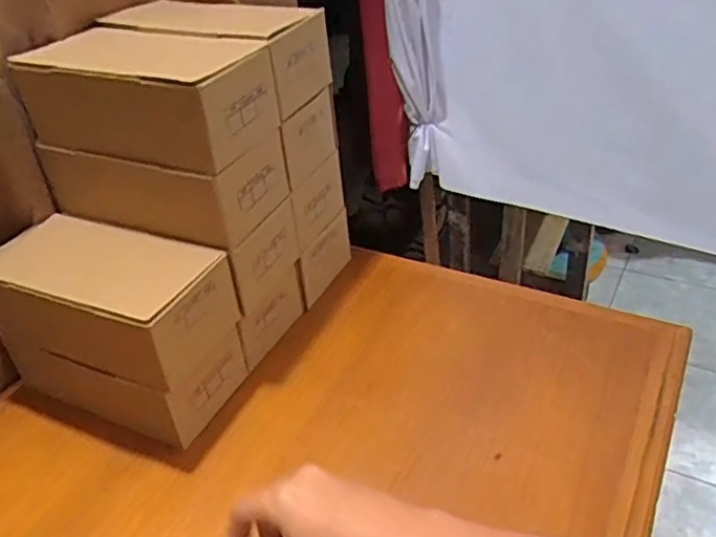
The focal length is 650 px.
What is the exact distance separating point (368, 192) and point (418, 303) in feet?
3.98

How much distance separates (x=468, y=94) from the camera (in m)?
1.37

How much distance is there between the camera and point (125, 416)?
78.7cm

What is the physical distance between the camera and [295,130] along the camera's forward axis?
0.80 m

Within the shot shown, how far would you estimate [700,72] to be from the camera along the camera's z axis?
800 mm

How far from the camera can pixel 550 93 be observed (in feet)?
4.07

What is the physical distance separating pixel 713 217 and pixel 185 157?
2.794 feet

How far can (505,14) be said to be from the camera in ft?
3.63

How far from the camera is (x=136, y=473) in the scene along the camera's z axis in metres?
0.72

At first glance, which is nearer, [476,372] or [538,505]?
[538,505]

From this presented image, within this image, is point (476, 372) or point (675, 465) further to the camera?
point (675, 465)

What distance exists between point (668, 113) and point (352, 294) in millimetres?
514

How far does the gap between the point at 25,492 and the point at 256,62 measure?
1.767 feet

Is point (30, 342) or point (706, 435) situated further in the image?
point (706, 435)

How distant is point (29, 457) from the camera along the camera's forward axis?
0.75m

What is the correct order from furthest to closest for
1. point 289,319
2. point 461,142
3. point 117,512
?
1. point 461,142
2. point 289,319
3. point 117,512

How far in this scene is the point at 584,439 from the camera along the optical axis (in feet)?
2.46

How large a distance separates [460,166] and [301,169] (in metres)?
0.50

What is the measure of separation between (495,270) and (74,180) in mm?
1419

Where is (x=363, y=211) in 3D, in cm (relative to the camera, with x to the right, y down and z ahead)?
(1.7, -18.9, 213.3)

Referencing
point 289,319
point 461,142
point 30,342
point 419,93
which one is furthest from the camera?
point 461,142

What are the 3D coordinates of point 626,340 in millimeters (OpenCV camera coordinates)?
(346, 93, 832)

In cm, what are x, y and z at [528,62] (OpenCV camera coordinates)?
(31.6, -38.1, 119.5)
